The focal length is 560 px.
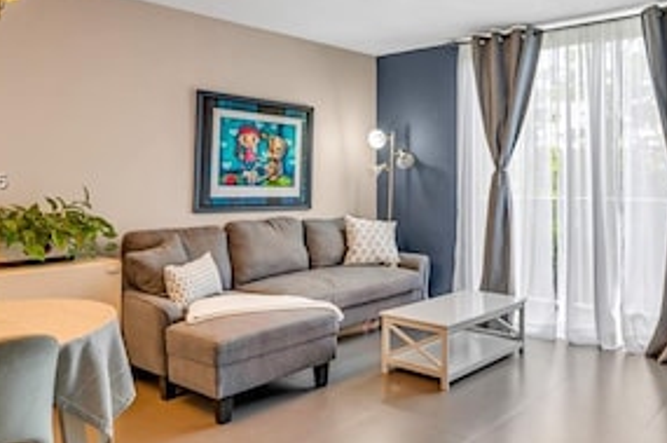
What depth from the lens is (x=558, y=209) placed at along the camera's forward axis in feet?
14.4

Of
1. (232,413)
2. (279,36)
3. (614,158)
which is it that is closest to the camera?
(232,413)

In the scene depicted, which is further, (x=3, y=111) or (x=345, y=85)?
(x=345, y=85)

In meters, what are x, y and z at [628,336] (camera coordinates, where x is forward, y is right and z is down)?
(3.95, 2.25, 0.87)

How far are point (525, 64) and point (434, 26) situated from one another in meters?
0.84

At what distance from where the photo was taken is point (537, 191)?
4.52 metres

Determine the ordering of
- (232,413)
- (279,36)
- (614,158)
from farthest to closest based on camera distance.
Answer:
(279,36), (614,158), (232,413)

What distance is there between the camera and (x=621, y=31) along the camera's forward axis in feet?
12.7

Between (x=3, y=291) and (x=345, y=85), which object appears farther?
(x=345, y=85)

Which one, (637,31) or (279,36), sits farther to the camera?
(279,36)

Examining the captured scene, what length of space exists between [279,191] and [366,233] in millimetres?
864

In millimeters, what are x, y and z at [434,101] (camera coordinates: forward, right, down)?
(5350, 1024, -1174)

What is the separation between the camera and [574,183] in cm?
422

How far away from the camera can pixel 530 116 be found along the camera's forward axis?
4521 mm

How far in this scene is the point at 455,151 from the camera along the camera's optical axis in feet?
17.1

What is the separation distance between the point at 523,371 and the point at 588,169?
1.66 m

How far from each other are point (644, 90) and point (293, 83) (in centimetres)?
305

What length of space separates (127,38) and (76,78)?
46 centimetres

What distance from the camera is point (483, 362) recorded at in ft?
12.3

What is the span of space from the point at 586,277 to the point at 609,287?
0.71ft

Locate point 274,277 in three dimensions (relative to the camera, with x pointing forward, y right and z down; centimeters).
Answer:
(476, -39, 43)

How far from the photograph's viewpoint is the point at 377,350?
4331mm

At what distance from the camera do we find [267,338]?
3.41 metres
